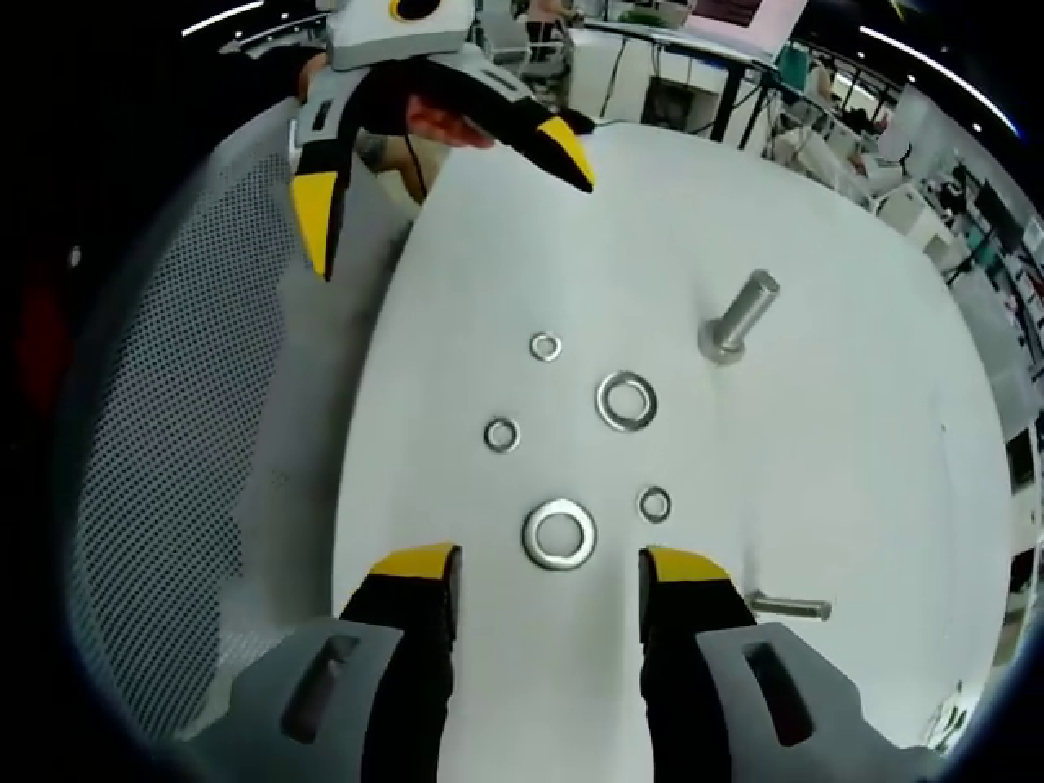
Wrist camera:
Q: Ignore everything else; how wide is the washer at (563, 506)?
A: Something like 3.5 centimeters.
